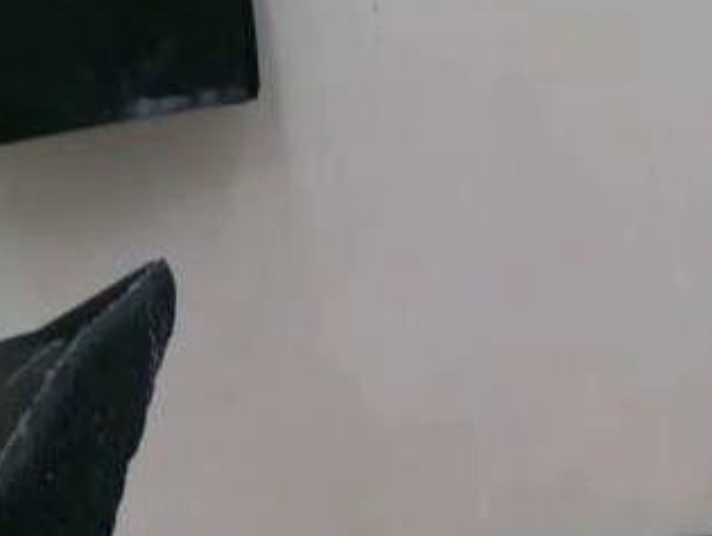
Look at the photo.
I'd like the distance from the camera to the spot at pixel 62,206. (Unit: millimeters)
I'd estimate 622 mm.

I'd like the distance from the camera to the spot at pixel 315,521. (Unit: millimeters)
I'd estimate 699 mm.

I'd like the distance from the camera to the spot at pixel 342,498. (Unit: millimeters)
I'd estimate 689 mm.

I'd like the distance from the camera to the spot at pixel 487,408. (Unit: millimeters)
I'd estimate 646 mm.

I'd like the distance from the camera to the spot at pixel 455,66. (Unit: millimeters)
I'd estimate 556 mm.

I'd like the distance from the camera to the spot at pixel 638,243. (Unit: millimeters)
I'd estimate 587 mm.

